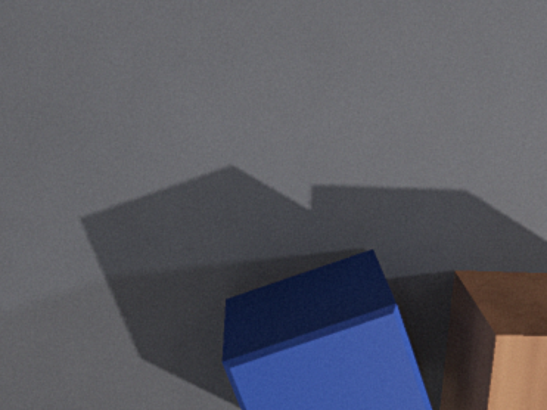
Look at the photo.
From the camera's point of view, which is nearer: the block seen at (x=328, y=381) or point (x=376, y=196)? Tell me briefly.
Answer: Should be the block seen at (x=328, y=381).
Point (x=391, y=362) is less than 9cm from camera, true?
Answer: no
What's the 3D distance point (x=183, y=179) to the block seen at (x=328, y=381)? A rough figure will do. Tell me briefly.
Answer: ~5cm
Camera-wise, point (x=93, y=391) or point (x=482, y=345), which is closer? Tell me briefly.
Answer: Closer: point (x=482, y=345)
